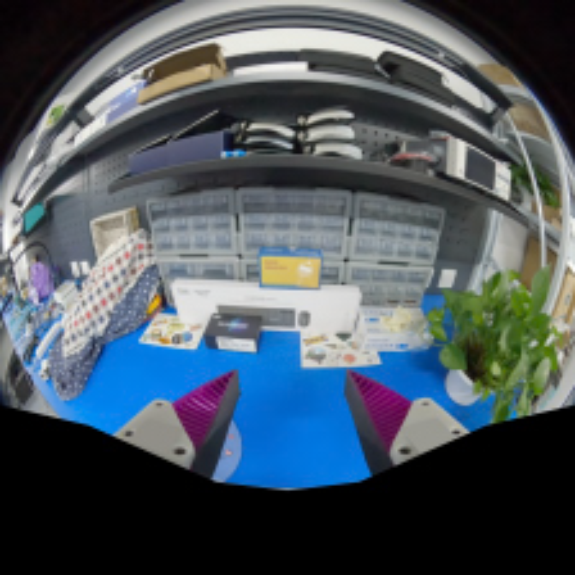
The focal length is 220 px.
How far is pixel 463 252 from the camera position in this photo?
0.699 metres

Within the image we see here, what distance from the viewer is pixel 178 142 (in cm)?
37.6

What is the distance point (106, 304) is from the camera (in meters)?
0.515

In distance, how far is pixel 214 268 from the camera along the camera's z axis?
62.3 centimetres

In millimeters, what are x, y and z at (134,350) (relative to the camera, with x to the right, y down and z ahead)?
(-453, 188, 529)

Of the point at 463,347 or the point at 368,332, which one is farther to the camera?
the point at 368,332

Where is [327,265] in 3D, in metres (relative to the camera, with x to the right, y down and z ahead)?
(0.105, -0.057, 0.599)

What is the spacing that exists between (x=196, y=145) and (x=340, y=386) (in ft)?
2.059

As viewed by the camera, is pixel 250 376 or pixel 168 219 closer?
pixel 250 376

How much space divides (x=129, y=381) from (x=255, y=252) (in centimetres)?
49.4

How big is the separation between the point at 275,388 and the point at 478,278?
0.940m

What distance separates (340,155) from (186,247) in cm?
47.7

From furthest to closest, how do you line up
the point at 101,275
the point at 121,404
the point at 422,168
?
the point at 101,275
the point at 121,404
the point at 422,168

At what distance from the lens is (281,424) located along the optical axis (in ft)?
1.268

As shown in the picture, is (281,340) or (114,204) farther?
(114,204)

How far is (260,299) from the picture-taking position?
0.586 meters

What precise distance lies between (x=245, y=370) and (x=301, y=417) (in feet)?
0.592

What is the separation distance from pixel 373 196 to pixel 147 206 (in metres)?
0.620

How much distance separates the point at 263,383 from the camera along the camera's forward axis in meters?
0.479

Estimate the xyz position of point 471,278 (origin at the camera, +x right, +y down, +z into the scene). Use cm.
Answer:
(82.1, -3.7, 75.2)

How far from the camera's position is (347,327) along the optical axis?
617 mm

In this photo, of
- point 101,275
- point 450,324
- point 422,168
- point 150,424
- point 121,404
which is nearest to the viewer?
point 150,424

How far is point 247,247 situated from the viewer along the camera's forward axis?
58.8 centimetres
